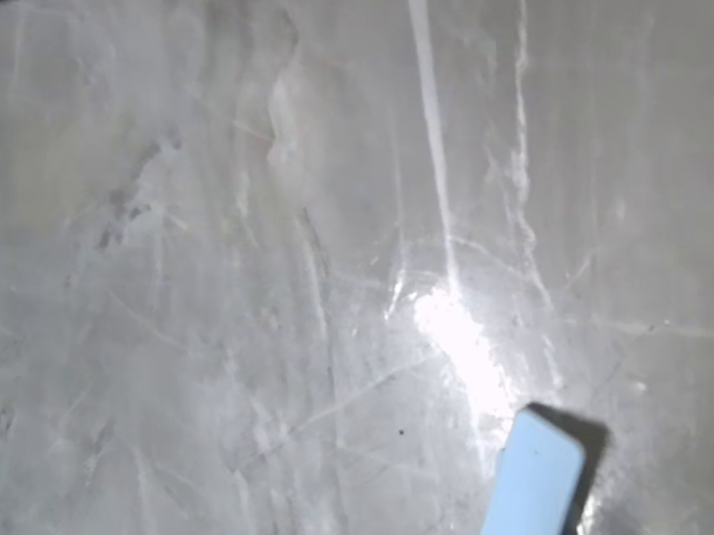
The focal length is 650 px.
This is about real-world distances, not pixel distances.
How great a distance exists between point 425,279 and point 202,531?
0.089m

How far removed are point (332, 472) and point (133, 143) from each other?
87mm

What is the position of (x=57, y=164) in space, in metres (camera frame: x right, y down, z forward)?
(-0.071, -0.022, 0.196)

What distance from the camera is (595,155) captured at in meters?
0.106

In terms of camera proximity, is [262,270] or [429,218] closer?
[429,218]

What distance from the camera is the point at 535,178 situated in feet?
0.371

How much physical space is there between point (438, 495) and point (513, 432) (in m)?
0.022

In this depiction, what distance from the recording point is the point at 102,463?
194 mm

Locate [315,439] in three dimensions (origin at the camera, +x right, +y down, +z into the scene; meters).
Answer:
(-0.008, 0.035, 0.147)

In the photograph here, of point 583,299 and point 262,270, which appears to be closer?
point 583,299

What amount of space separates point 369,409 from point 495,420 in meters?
0.029

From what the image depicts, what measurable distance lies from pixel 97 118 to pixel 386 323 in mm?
93

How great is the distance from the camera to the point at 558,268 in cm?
11.0

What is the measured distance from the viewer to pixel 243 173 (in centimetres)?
15.6

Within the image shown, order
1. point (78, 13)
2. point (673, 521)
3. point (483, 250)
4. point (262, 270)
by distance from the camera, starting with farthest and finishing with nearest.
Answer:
point (78, 13) > point (262, 270) > point (483, 250) > point (673, 521)

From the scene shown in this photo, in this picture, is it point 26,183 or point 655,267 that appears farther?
point 26,183

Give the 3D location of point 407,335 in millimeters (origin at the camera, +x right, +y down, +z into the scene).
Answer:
(11, 13, 131)

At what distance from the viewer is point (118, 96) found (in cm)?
18.0

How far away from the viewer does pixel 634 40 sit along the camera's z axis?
10.1 centimetres

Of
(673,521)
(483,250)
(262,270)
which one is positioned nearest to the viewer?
(673,521)

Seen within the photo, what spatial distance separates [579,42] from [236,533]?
0.419 ft

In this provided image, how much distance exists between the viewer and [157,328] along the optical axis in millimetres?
177

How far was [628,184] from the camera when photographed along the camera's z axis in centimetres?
10.2
